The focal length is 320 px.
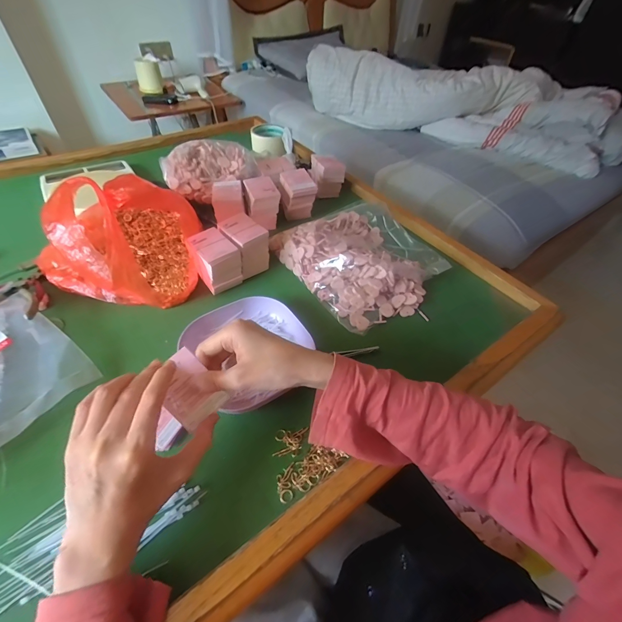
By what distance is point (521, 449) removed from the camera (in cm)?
28.0

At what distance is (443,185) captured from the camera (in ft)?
3.398

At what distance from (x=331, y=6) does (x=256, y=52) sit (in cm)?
52.2

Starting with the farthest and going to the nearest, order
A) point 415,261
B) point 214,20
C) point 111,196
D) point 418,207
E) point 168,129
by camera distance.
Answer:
point 168,129, point 214,20, point 418,207, point 415,261, point 111,196

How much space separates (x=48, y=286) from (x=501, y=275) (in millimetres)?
667

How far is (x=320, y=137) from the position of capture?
1.280 m

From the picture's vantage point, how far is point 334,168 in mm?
598

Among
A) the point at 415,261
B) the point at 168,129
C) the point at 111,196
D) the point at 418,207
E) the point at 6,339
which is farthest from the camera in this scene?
the point at 168,129

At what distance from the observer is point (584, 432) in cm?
150.8

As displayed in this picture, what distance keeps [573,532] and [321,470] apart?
0.654 ft

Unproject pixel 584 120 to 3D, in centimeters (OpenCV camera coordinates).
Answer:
(91.4, -63.5, 106.3)

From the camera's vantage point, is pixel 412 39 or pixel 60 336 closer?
pixel 60 336

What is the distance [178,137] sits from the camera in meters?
0.787

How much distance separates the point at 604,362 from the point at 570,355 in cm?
12.8

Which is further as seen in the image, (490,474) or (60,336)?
(60,336)

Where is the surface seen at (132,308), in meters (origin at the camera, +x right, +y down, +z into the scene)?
(-0.243, -0.003, 0.435)

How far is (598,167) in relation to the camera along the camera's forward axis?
1092 millimetres

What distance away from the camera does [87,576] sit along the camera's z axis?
0.209 meters

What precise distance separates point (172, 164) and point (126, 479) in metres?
0.503

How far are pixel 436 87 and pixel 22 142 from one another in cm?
163.9

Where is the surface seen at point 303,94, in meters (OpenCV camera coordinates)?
(-0.035, -1.018, 1.498)

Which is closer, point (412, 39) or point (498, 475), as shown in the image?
point (498, 475)

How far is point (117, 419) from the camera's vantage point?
0.230m
